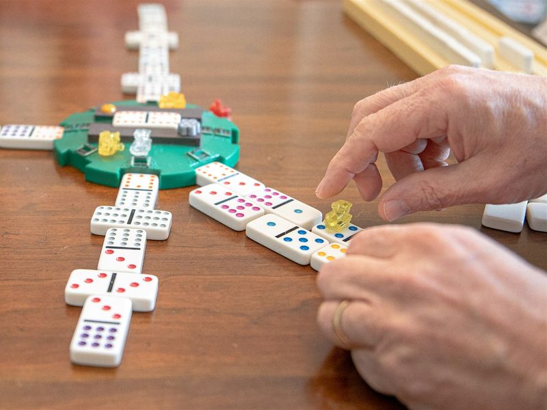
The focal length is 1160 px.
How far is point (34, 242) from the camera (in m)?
0.629
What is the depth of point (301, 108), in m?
0.819
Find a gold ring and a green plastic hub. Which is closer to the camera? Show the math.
Gold ring: at (338, 325), depth ≈ 52.4 cm
Green plastic hub: at (158, 154), depth ≈ 71.6 cm
Depths: 52.4 < 71.6
Answer: gold ring
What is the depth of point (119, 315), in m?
0.557
